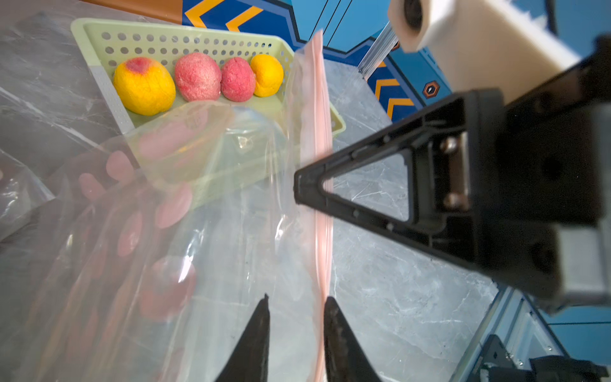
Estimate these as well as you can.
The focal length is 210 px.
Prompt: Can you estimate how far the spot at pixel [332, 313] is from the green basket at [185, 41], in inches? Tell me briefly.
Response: Roughly 14.3 inches in a straight line.

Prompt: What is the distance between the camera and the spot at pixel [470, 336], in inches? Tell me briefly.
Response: About 15.5 inches.

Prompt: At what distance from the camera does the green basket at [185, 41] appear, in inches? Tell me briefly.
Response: It's about 11.8 inches away.

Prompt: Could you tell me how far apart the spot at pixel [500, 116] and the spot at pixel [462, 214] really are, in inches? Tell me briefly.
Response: Looks like 1.5 inches.

